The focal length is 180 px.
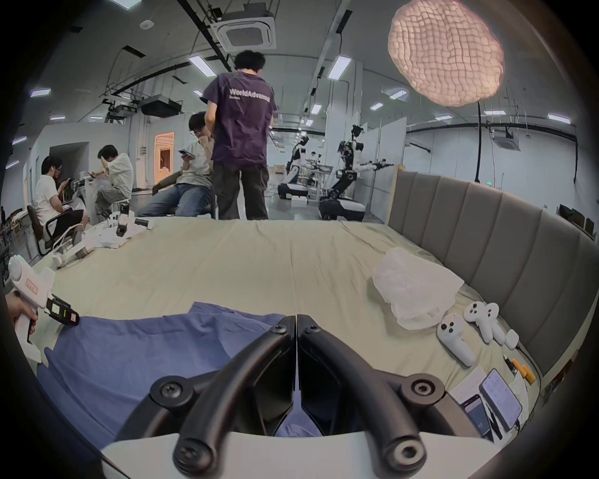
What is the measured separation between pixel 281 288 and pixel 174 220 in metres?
0.79

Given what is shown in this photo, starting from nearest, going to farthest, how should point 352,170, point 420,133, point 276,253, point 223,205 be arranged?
1. point 276,253
2. point 223,205
3. point 352,170
4. point 420,133

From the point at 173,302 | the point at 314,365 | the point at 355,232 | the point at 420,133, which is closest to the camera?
the point at 314,365

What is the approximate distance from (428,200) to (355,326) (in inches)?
26.31

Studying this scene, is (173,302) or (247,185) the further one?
(247,185)

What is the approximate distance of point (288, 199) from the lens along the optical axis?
3.93 meters

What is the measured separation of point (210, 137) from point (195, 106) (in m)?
6.64

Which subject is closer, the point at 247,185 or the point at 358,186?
the point at 247,185

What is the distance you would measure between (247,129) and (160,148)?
6964mm

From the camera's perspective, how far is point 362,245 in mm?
685

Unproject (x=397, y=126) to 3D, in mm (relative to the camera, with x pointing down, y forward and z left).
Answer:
(-1746, 2099, -1512)

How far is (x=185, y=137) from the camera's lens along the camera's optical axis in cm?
504.3

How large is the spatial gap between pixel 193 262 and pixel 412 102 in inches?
335.89

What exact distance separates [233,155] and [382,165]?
2.02 m

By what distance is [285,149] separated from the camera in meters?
6.61

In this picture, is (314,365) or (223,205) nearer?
(314,365)

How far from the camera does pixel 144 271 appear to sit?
0.38m

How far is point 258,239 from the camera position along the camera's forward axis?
67.2 centimetres

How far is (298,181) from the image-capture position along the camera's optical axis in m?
4.36

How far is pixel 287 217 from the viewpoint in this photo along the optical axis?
2.74 m

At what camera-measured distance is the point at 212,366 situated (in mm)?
209

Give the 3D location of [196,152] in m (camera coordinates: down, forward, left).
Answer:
(-0.743, 1.218, 0.878)

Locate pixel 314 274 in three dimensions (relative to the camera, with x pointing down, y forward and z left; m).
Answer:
(0.097, 0.484, -0.039)
